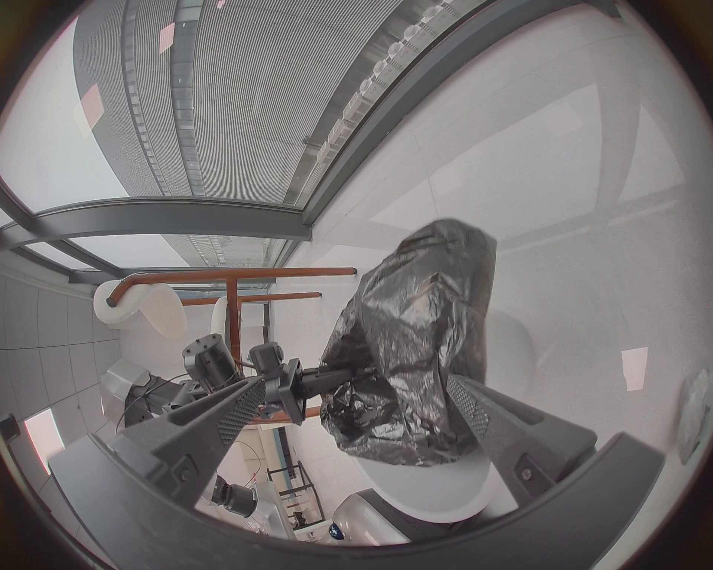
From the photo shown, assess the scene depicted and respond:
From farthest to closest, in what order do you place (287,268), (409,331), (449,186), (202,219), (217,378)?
(202,219), (287,268), (449,186), (217,378), (409,331)

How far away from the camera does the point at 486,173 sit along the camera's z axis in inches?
10.06

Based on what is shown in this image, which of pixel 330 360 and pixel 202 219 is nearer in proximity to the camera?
pixel 330 360

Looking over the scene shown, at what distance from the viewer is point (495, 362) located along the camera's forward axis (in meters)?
0.260

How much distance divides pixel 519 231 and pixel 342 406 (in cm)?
35.0

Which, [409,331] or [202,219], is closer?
[409,331]

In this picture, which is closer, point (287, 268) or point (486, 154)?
point (486, 154)

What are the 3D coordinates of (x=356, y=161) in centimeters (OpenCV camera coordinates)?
(0.0, -44.2, 61.6)

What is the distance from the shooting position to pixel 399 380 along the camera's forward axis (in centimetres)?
12.7

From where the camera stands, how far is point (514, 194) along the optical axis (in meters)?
0.224

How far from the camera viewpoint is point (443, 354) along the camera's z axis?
10.5 cm

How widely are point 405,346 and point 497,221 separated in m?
0.272

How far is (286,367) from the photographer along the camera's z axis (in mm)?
235

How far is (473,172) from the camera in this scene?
0.904 ft

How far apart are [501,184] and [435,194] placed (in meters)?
0.138

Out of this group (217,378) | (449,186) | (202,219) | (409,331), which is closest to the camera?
(409,331)

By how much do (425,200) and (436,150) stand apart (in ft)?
0.365

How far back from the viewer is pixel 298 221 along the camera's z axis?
1.034 metres

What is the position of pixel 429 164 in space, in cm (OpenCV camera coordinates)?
(15.7, -26.0, 35.5)

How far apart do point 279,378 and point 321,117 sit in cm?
72.0

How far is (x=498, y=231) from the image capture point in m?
0.254

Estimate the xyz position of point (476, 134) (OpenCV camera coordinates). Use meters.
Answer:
(0.215, -0.272, 0.253)

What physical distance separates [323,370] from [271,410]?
3.34 inches
